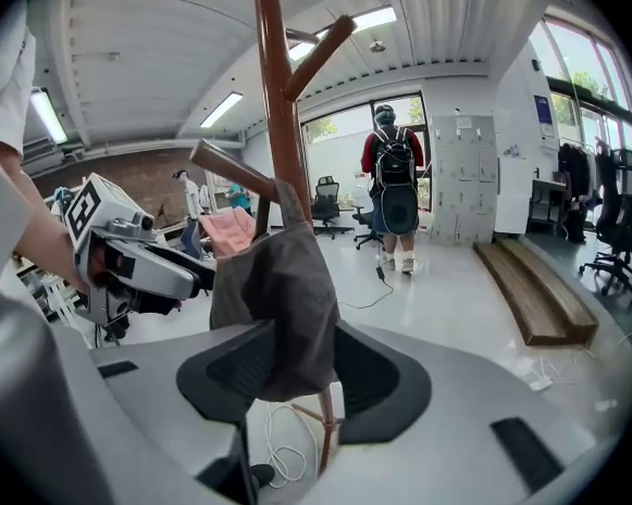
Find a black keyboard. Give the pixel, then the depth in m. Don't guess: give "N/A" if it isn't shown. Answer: N/A
Where in the image do you see a backpack, and how far from the camera (in m)? Don't guess: give "N/A" if it isn't shown. Answer: (395,179), 1.3 m
I want to know how far the spot at (223,190) is from the spot at (163,331). Round it. Tell me briefly. Answer: Looks like 3.9 m.
What is the depth value of the spot at (424,193)? Round it. Tell me briefly. Answer: 2.7 m from the camera.
